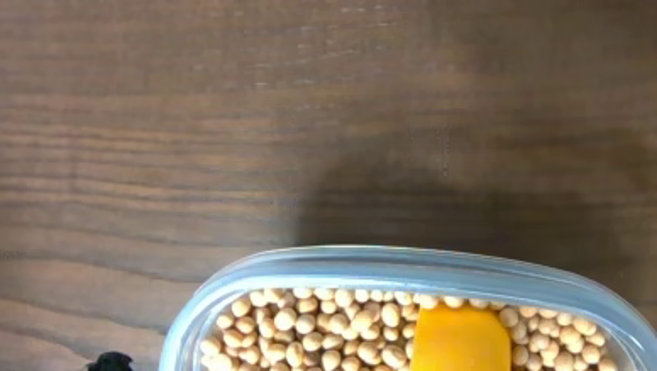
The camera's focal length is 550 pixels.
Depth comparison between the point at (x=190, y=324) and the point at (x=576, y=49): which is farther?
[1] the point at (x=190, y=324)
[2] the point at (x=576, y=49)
[2] the point at (x=576, y=49)

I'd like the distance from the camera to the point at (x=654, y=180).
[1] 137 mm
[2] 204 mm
[2] 204 mm

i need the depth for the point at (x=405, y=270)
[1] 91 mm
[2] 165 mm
[2] 165 mm

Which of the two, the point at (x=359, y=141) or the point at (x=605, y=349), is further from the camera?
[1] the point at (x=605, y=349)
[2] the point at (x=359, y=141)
[2] the point at (x=359, y=141)

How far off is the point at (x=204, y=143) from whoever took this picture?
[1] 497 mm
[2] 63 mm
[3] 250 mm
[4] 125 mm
[3] 250 mm

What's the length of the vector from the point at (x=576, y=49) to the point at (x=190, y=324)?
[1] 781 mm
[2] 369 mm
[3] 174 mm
[3] 174 mm

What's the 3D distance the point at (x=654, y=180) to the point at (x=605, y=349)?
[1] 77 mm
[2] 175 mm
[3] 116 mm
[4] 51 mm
[1] 77 mm

